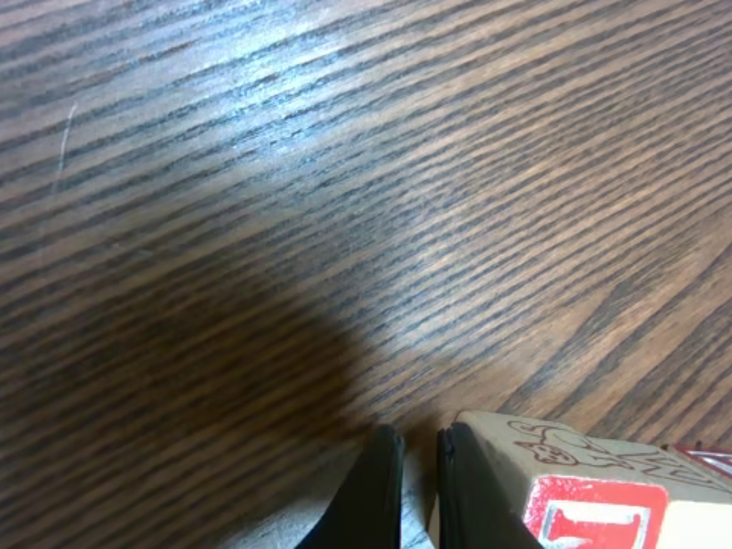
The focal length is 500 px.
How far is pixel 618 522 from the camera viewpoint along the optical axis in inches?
3.25

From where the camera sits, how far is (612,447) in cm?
10.6

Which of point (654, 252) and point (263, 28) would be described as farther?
point (654, 252)

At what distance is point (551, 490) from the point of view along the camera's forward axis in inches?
3.12

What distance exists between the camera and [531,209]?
106mm

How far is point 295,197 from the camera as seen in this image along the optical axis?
0.310 ft

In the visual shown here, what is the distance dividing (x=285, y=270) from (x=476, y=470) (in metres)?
0.049

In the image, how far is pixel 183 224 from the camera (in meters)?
0.091

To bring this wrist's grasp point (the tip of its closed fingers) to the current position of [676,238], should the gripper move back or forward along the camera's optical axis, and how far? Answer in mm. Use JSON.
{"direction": "forward", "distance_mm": 21}

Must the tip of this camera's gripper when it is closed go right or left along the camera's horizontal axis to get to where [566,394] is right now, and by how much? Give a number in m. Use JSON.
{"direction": "right", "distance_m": 0.039}

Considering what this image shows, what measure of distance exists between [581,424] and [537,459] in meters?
0.035

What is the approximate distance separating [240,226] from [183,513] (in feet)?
0.179

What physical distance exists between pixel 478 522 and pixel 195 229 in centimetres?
6.6

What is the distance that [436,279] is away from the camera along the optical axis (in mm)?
102

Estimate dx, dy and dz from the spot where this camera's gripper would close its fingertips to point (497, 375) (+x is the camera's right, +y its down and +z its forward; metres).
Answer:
(0.021, -0.011, 0.013)

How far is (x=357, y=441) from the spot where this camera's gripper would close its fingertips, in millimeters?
12

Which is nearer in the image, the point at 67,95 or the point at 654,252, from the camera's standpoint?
the point at 67,95

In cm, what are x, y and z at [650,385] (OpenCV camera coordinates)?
(7.2, 2.8, 11.8)

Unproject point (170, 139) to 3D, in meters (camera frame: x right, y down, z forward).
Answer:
(-0.034, -0.023, 0.089)

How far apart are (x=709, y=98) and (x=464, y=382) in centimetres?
9.2

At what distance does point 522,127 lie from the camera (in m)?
0.103

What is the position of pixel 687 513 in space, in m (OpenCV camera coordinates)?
(0.059, 0.044, 0.085)

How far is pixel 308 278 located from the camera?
0.097 m

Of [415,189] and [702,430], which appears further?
[702,430]

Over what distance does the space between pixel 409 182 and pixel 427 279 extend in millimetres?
20
